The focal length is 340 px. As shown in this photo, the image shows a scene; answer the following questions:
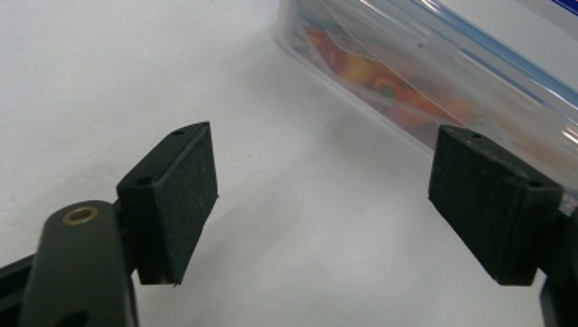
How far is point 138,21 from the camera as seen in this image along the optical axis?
0.169 metres

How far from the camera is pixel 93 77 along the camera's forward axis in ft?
0.503

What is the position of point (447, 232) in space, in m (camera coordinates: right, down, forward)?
(0.070, 0.031, 0.149)

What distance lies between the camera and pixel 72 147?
0.139 m

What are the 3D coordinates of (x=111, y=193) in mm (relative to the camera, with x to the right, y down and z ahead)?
(-69, 12, 135)

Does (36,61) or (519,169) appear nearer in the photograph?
(519,169)

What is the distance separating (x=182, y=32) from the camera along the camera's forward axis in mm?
171

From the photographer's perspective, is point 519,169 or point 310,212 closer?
point 519,169

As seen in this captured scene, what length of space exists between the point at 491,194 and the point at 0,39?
0.201m

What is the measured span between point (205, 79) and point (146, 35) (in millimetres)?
38

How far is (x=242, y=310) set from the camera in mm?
124

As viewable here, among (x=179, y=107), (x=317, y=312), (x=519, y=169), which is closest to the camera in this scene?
(x=519, y=169)

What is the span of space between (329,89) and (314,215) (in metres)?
0.066

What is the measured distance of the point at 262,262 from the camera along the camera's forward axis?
0.132 metres

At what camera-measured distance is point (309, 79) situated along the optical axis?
17.1cm

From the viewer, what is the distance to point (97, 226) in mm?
69

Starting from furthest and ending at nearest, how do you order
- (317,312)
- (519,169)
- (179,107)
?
1. (179,107)
2. (317,312)
3. (519,169)

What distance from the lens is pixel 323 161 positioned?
0.154 metres

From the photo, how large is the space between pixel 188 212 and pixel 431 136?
12.1 centimetres

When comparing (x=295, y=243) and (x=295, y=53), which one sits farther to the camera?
(x=295, y=53)

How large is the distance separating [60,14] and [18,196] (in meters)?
0.091

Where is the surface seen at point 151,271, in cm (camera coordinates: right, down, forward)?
(-3.1, 2.4, 7.8)
